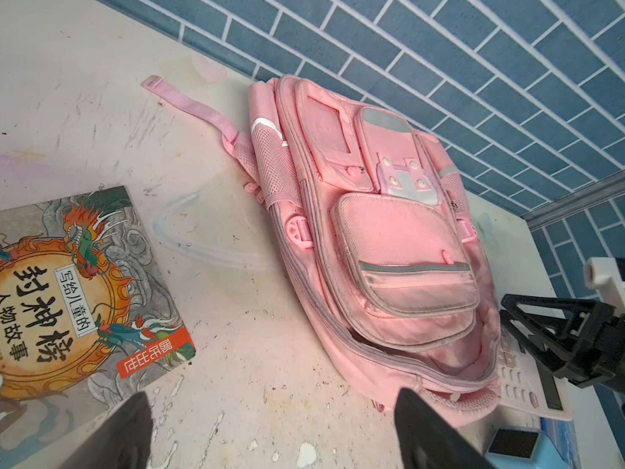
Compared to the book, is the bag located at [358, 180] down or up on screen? Up.
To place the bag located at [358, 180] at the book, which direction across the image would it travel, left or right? Left.
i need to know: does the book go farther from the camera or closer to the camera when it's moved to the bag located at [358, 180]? Farther.
